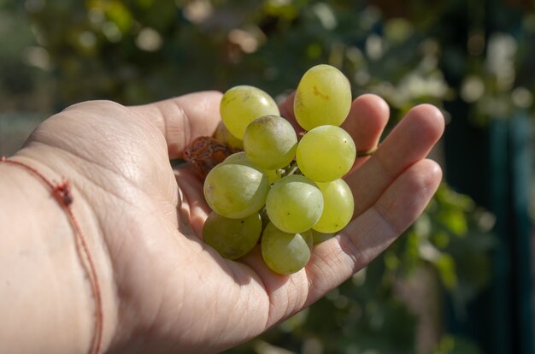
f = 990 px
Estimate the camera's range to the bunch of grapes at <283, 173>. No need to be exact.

14 inches

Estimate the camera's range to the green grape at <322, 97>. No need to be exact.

13 inches

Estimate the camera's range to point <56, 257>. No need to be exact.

12 inches

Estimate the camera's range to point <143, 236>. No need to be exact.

12 inches

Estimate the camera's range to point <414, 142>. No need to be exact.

14 inches

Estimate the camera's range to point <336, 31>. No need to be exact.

17 inches

